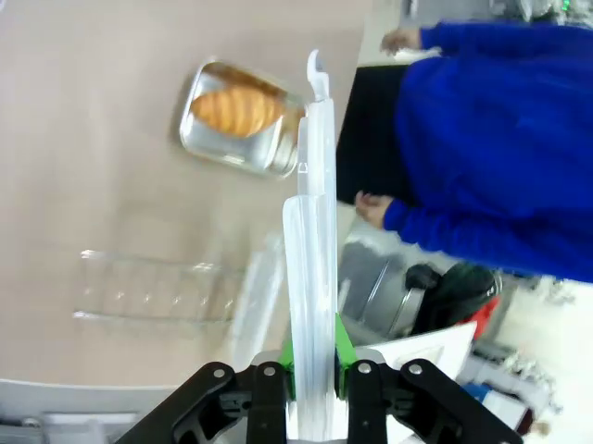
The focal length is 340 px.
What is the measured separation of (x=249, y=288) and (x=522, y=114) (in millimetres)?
529

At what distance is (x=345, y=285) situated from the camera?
2063mm

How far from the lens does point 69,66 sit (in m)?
0.32

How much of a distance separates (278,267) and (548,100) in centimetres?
47.6

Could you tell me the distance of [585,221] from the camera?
1.210 feet

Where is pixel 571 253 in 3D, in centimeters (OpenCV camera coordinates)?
(41.7, 3.7, 38.7)

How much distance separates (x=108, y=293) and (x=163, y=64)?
324mm

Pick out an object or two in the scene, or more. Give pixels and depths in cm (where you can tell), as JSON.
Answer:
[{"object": "tin", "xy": [196, 141], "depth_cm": 45.0}, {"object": "lid", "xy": [313, 222]}]

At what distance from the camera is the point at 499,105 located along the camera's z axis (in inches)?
17.68

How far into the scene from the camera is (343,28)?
0.56 metres

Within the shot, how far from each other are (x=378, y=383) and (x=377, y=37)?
2.23 meters

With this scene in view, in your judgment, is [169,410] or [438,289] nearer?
[169,410]

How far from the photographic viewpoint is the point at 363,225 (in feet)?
6.82

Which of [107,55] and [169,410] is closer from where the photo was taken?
[169,410]

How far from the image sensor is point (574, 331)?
288.3 centimetres

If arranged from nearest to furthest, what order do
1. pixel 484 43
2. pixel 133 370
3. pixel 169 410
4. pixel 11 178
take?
pixel 169 410 < pixel 11 178 < pixel 133 370 < pixel 484 43

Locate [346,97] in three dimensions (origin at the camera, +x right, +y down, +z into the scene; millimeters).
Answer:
(97, -250, 600)

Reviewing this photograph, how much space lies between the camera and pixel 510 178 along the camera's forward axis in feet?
1.47
